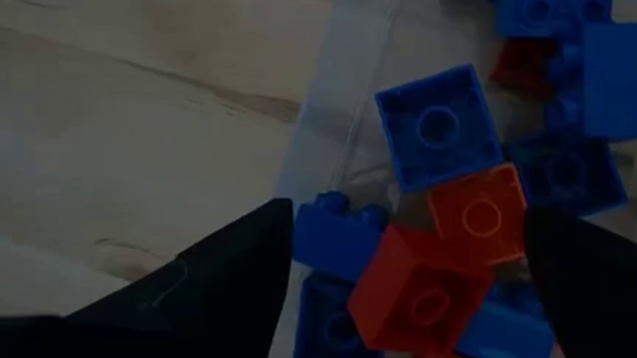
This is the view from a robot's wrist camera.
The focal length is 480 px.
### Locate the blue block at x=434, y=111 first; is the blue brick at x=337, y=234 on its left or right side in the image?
left

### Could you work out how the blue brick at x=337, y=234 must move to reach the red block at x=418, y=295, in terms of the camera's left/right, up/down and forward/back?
2.5 centimetres to the right, then 1.2 centimetres down, then 2.5 centimetres back

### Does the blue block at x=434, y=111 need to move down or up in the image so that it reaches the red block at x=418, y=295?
down

